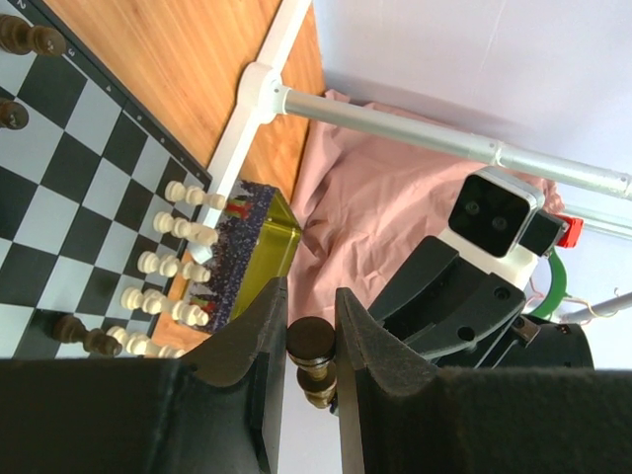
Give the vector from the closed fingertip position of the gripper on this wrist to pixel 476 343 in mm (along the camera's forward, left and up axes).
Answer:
(61, -81, -33)

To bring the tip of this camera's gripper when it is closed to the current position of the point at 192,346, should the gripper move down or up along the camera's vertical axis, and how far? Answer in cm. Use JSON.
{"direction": "down", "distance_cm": 10.6}

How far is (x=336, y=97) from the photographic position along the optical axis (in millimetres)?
742

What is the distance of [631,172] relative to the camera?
2.371 ft

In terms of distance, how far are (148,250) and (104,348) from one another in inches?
3.81

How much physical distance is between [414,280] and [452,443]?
0.659ft

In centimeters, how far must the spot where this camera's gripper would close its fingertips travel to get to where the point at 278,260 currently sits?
45.8

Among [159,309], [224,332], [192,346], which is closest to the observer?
[224,332]

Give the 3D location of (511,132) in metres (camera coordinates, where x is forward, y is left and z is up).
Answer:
(0.724, -0.331, 0.177)

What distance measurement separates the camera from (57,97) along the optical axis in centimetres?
21.4

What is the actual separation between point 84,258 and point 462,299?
0.226m

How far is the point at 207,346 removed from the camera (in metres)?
0.087

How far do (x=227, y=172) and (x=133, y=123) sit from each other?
0.473 feet

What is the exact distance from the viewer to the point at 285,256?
0.605 meters

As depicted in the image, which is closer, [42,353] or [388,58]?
[42,353]

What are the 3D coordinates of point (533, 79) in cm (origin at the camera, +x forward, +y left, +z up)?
(60.1, -30.7, 22.2)

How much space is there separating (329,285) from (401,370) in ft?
2.113

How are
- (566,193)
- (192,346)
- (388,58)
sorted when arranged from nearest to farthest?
(192,346), (388,58), (566,193)

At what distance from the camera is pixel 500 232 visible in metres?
0.246

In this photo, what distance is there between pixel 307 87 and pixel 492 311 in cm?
50.8

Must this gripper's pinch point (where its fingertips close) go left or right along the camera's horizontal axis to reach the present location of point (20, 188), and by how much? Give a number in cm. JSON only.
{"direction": "left", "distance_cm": 14.5}

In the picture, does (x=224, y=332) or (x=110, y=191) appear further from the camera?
(x=110, y=191)

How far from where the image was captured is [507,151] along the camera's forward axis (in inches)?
15.37

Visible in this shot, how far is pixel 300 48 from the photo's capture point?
0.568 m

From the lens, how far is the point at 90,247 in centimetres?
26.4

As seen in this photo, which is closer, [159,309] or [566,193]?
[159,309]

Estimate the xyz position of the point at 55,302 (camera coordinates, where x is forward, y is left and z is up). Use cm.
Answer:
(24.9, 15.4, -3.9)
